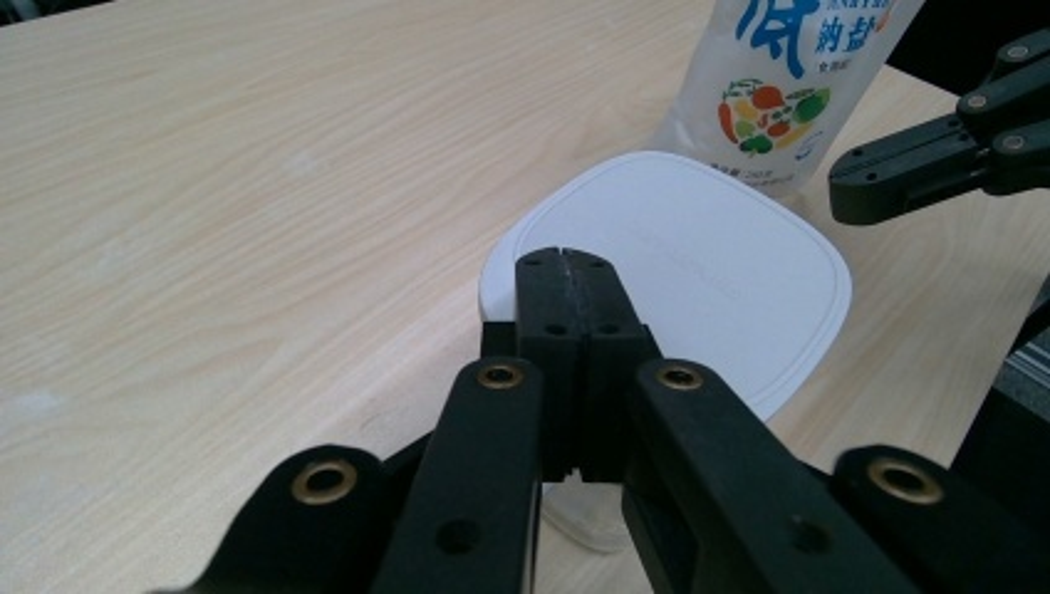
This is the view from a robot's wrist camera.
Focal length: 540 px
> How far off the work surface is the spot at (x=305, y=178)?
0.0 inches
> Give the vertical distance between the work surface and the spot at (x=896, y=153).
4.4 inches
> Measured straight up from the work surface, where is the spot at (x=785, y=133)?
2.2 inches
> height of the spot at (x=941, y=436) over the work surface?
0.0 inches
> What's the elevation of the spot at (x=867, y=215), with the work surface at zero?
3.7 inches
